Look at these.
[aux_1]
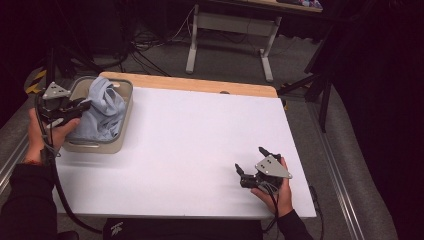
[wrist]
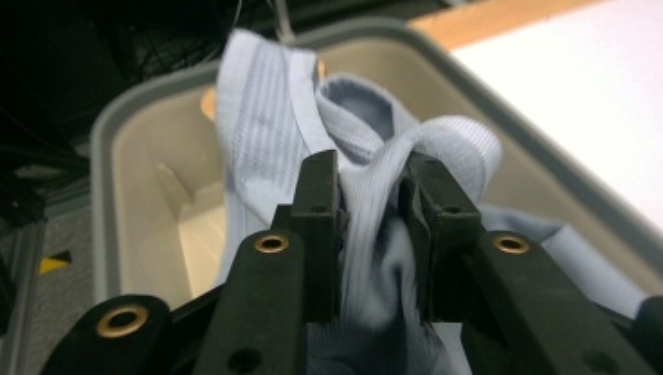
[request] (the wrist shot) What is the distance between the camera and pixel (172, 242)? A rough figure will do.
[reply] Close to 24 centimetres.
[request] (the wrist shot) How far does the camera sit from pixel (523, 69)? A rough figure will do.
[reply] I'd estimate 35 centimetres.
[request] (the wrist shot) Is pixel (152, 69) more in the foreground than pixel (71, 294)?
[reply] no
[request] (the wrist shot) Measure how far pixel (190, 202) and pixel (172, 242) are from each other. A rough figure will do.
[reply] I get 4 centimetres.
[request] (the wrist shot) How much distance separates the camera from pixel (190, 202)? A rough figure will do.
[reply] It's 28 centimetres away.
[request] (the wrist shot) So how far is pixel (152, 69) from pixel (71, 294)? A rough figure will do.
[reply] Best guess: 99 centimetres.
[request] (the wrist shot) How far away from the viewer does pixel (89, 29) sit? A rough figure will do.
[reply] The camera is 119 centimetres from pixel (89, 29).
